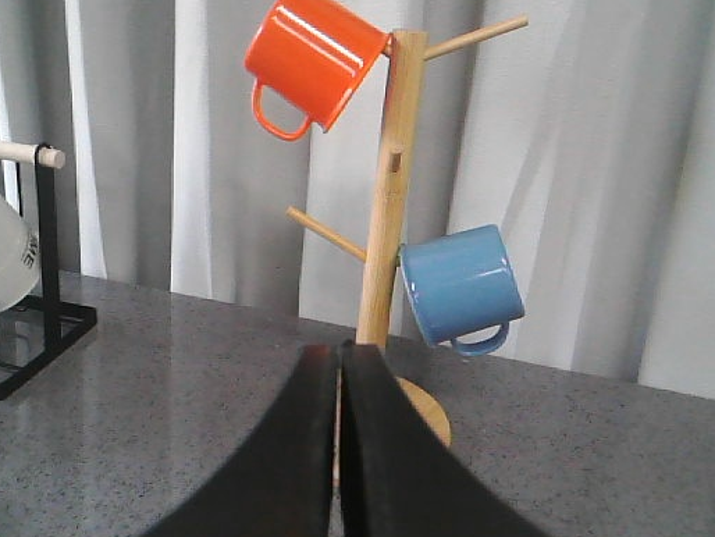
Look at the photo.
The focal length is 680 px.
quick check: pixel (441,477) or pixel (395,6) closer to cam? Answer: That would be pixel (441,477).
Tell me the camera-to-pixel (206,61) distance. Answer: Looks like 0.59 m.
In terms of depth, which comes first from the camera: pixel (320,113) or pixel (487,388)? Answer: Pixel (320,113) is closest.
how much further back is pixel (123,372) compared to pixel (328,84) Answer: Approximately 0.16 m.
